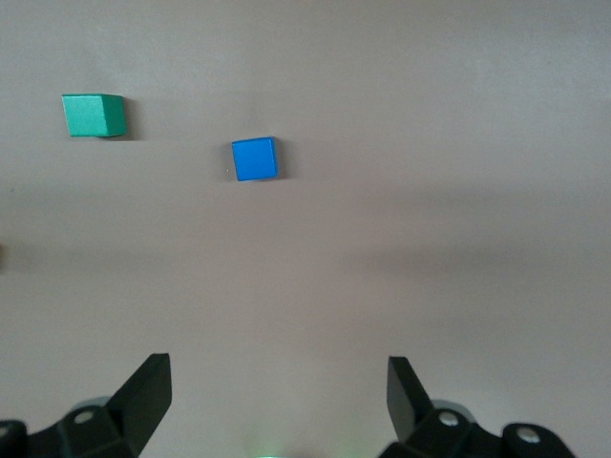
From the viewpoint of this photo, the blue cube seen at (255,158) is 18.2 inches away.
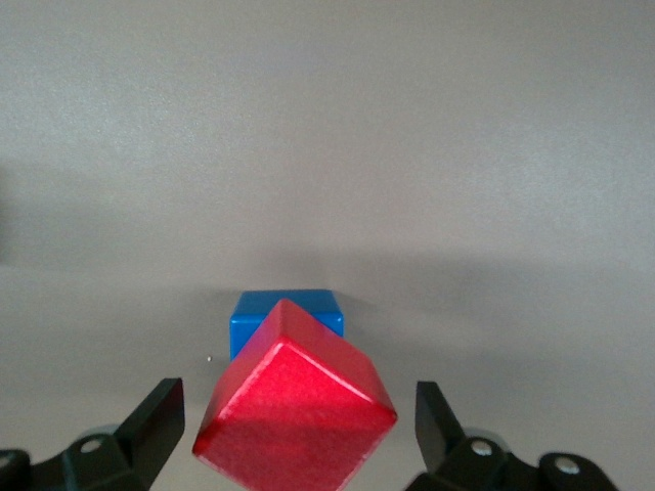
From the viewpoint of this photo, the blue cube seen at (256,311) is 7.0 inches away.
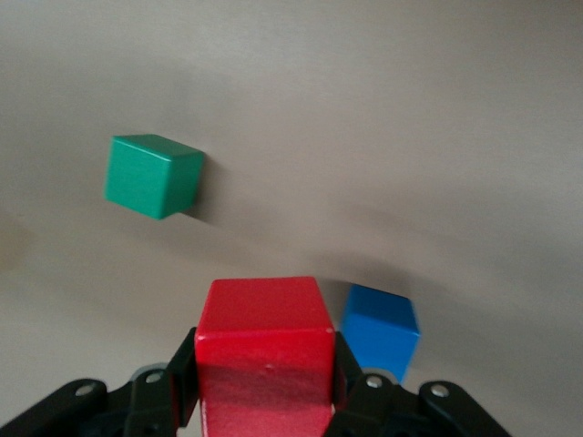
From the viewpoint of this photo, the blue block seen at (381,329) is 9.6 inches away.
